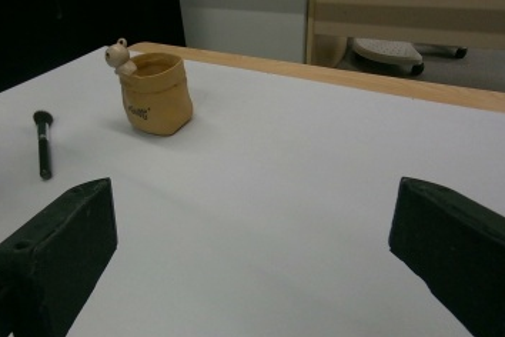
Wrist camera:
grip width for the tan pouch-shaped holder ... 7.4 cm
